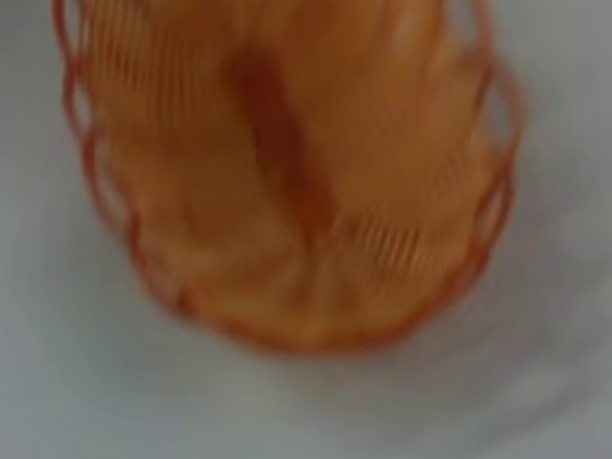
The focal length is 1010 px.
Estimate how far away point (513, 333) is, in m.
0.31
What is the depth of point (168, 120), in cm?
32.7
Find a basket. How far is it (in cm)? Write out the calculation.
Position in the image: (279, 93)
Endpoints: (79, 143), (518, 143)
Apparent size = 518 - 79 = 439 px
Actual size ≈ 14.3 cm
Distance from the camera = focal length · actual size / apparent size = 1010 · 14.3 / 439 = 32.9 cm
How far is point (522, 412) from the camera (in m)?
0.30
